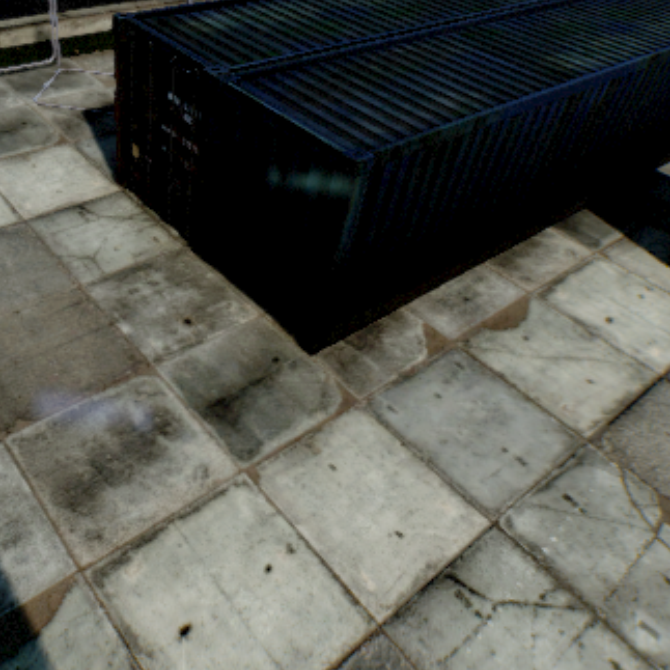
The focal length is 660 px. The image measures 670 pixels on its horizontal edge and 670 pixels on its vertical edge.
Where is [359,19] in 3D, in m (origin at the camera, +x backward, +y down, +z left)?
(-11.24, -5.45, -0.36)

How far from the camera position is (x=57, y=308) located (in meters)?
8.88

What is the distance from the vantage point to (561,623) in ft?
23.9

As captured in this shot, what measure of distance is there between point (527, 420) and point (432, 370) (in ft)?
4.30

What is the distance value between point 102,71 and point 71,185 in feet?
17.1

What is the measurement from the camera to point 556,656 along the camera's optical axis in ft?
23.1

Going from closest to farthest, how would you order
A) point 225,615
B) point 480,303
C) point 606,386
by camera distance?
point 225,615, point 606,386, point 480,303

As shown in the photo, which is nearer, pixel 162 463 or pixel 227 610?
pixel 227 610

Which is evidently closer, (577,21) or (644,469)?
(644,469)

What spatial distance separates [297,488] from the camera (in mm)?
7679

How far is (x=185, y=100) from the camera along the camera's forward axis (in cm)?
906

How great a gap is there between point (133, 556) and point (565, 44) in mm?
10496

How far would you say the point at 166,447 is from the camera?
766 centimetres

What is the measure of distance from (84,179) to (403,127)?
618 cm

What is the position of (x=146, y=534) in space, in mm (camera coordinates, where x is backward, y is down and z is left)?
(-6854, 2053, 2012)

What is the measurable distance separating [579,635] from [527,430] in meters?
2.52

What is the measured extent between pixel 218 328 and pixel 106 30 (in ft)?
39.2

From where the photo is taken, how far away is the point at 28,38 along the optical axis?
15.2 meters

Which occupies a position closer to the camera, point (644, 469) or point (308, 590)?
point (308, 590)

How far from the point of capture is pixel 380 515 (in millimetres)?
7686

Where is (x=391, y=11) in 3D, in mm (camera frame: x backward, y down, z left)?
(-11750, -5803, -916)

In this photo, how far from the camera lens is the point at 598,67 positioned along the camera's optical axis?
1108 centimetres

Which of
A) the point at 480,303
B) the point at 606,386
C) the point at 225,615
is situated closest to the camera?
the point at 225,615
